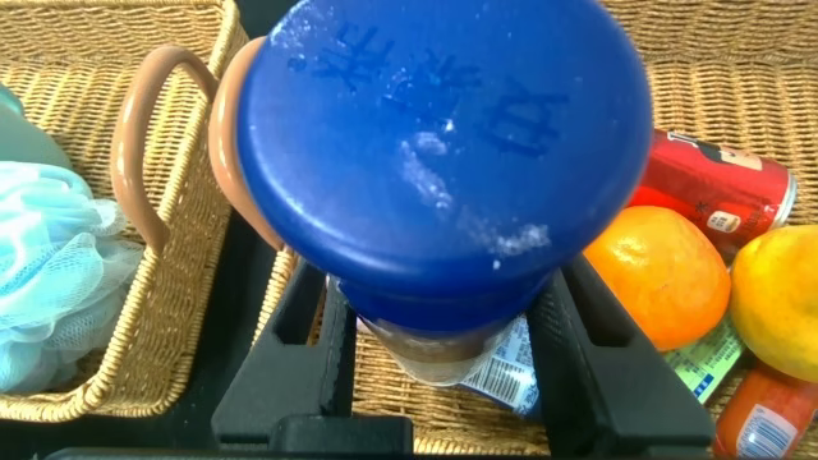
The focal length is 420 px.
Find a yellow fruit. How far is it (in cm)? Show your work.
Pixel: (773, 298)
Edge pixels: (773, 230), (773, 367)
Apparent size = 367 - 230 = 137 px
Real size: about 6.5 cm
Distance = focal length * real size / apparent size = 420 * 6.5 / 137 = 19.9 cm
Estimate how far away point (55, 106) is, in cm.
36.6
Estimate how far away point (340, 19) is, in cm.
6.0
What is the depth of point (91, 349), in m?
0.254
